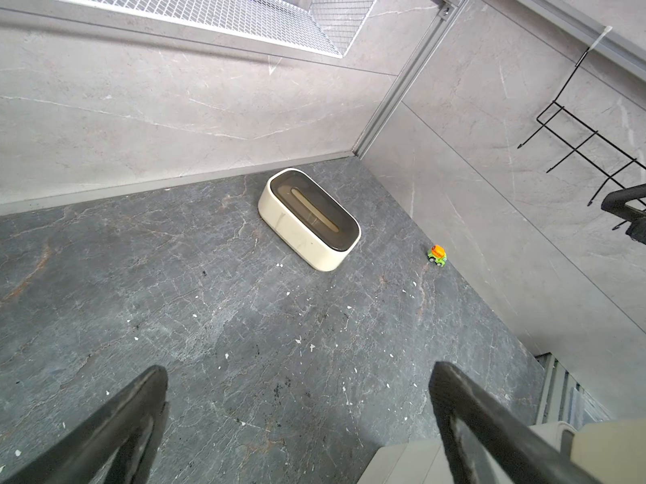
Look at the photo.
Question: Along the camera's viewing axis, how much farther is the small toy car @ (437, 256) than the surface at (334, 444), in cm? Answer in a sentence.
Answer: Depth-wise, the small toy car @ (437, 256) exceeds the surface at (334, 444) by 34.1 centimeters.

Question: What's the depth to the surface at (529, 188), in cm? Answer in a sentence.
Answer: Measured from the camera, the surface at (529, 188) is 67.1 centimeters away.

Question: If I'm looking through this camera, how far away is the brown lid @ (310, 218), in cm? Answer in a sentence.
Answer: In camera coordinates, the brown lid @ (310, 218) has a depth of 49.9 centimeters.

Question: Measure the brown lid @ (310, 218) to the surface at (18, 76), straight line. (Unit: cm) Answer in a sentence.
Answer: Measured point to point, the brown lid @ (310, 218) and the surface at (18, 76) are 40.8 centimeters apart.

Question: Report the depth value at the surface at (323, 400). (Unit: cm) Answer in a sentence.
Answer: Looking through the camera, the surface at (323, 400) is about 39.9 centimeters away.

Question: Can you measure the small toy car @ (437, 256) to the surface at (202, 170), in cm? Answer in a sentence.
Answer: Between the small toy car @ (437, 256) and the surface at (202, 170), the distance is 59.0 centimeters.

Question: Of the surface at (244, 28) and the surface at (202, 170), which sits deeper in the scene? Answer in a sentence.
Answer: Of the surface at (244, 28) and the surface at (202, 170), the one farther from the camera is the surface at (202, 170).

